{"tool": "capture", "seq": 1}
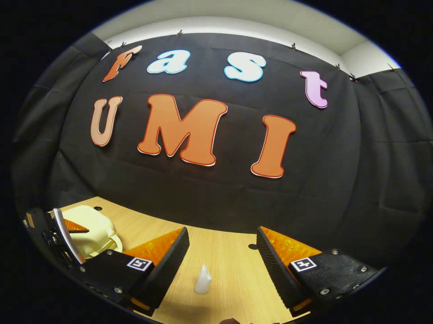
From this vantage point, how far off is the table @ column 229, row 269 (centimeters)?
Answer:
approx. 36.7 centimeters
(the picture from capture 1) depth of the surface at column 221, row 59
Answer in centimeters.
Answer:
approx. 53.1 centimeters
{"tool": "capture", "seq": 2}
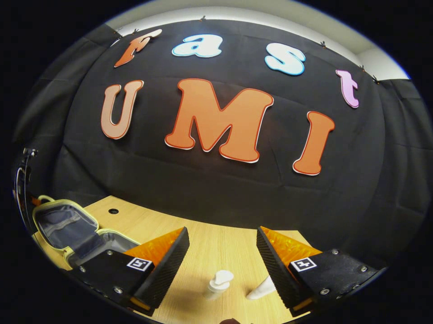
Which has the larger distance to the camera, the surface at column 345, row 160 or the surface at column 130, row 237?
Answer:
the surface at column 345, row 160
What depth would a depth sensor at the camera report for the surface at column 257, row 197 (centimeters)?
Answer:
approx. 55.9 centimeters
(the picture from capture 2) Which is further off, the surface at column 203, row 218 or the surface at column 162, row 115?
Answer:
the surface at column 203, row 218
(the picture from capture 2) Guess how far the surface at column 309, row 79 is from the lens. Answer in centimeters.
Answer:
approx. 42.4 centimeters
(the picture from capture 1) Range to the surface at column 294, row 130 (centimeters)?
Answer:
approx. 56.6 centimeters
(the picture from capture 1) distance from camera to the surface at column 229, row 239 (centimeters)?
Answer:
approx. 58.8 centimeters
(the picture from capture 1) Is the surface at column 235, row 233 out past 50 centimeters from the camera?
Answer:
yes
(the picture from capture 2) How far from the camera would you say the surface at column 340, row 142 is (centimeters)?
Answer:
approx. 47.3 centimeters
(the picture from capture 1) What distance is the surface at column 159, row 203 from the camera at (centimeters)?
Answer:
approx. 63.9 centimeters
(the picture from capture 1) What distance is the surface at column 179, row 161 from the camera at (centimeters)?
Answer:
approx. 59.0 centimeters
